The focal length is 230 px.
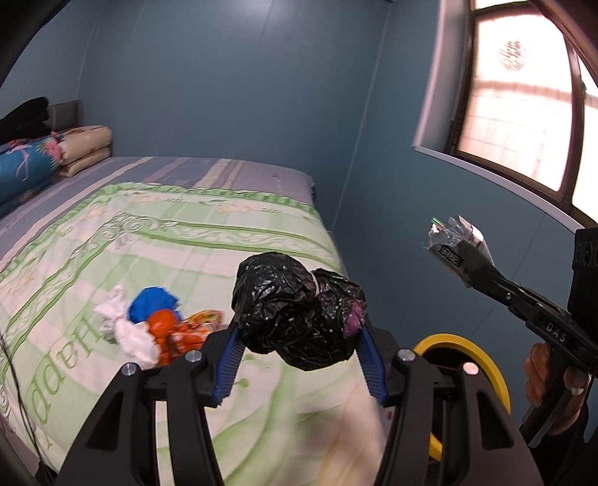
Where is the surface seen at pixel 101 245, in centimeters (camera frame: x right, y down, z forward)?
(-51.5, -2.2, 43.4)

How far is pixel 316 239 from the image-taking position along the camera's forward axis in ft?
2.12

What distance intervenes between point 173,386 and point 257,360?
26.6 centimetres

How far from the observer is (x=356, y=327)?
97mm

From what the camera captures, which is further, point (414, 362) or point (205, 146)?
point (205, 146)

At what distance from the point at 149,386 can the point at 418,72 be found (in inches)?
51.54

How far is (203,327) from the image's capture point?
275 millimetres

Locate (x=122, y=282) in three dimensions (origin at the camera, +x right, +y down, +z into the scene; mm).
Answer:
(-365, 59, 367)

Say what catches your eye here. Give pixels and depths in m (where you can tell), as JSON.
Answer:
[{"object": "window", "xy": [523, 94]}, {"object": "yellow-rimmed bin", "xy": [467, 348], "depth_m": 0.353}, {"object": "crumpled black plastic bag", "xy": [295, 318], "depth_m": 0.097}, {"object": "orange wrapper", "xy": [179, 335], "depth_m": 0.224}, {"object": "silver wrapper", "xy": [454, 239], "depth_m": 0.160}, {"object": "white tissue wad", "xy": [123, 329], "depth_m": 0.231}]

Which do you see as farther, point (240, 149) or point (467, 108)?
point (240, 149)

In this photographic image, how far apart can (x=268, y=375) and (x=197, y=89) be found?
1830 millimetres

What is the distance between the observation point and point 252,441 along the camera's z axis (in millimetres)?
197

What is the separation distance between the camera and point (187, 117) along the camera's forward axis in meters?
1.36

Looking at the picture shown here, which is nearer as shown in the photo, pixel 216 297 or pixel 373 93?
pixel 216 297

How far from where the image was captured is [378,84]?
1.20m

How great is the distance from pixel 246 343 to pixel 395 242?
3.113 ft

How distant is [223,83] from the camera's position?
4.113 ft

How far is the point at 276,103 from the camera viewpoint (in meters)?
1.38
